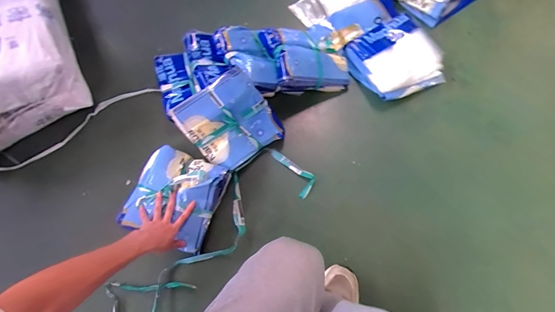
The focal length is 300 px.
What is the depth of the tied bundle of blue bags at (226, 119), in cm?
80.3
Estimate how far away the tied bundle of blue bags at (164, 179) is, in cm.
76.4
